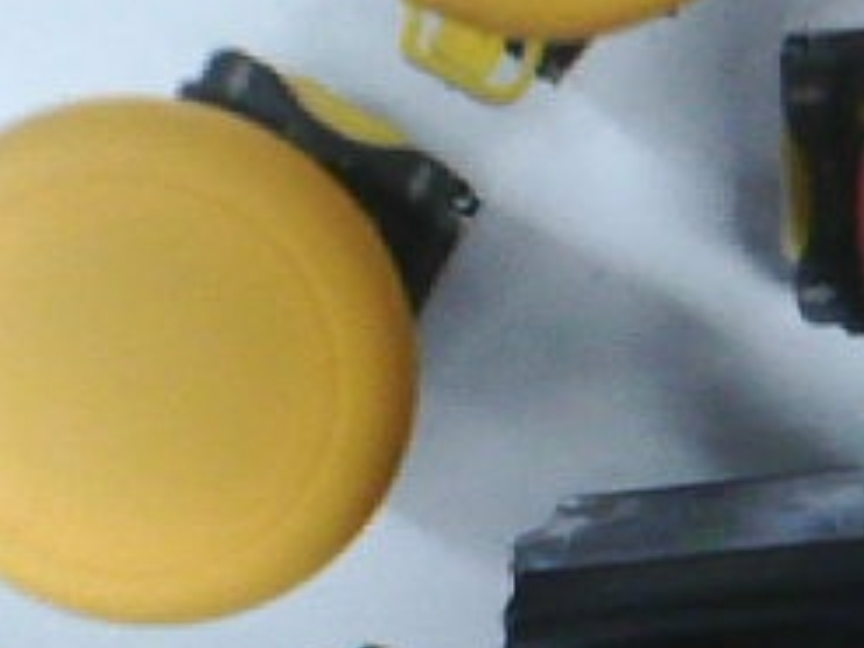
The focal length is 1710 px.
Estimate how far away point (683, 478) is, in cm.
20.3
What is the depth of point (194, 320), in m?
0.121
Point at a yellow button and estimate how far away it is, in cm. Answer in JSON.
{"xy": [152, 345], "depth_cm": 12.2}
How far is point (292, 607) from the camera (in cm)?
20.4
